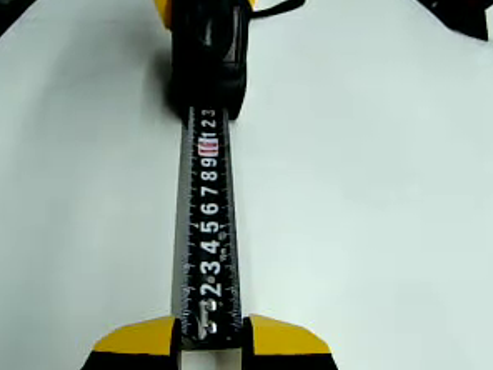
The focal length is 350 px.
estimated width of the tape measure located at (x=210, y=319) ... 2.4 cm
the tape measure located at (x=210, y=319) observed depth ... 12.0 cm
